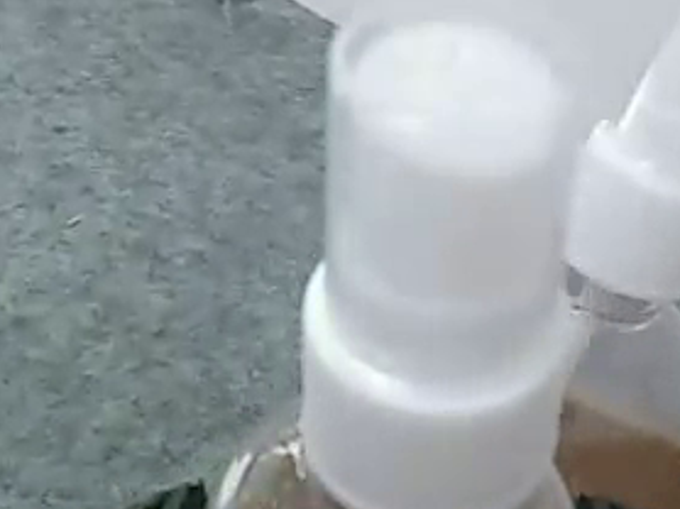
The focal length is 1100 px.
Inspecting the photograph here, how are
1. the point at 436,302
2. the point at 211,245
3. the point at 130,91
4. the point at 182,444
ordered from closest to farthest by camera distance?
the point at 436,302, the point at 182,444, the point at 211,245, the point at 130,91

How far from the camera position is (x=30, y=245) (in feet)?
1.010

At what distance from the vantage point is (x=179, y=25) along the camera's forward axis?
0.415m

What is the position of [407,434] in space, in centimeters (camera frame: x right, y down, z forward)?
(0.5, 1.4, 8.3)

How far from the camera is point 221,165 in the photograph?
1.150 ft

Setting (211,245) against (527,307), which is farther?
(211,245)

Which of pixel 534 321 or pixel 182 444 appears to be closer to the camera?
pixel 534 321

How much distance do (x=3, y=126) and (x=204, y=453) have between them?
14.4 cm

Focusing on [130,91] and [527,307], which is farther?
[130,91]

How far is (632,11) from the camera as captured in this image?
1.167 ft

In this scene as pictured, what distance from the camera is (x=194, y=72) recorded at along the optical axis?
392 millimetres

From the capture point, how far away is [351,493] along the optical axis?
0.301 feet

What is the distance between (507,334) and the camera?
7.9cm

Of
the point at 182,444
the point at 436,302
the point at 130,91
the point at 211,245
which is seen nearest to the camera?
the point at 436,302

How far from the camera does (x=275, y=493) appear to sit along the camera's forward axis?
0.342ft

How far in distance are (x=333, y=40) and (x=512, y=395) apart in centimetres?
35.6

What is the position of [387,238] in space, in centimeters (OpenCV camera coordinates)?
(0.3, -0.1, 7.5)

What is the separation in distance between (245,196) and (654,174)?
205 millimetres

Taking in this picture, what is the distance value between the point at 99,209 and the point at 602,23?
174 millimetres

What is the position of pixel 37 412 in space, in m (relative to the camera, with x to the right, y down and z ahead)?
(-0.071, 0.037, 0.262)

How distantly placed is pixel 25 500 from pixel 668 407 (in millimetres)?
144

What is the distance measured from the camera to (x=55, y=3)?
0.412m

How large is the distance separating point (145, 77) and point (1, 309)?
0.408 ft
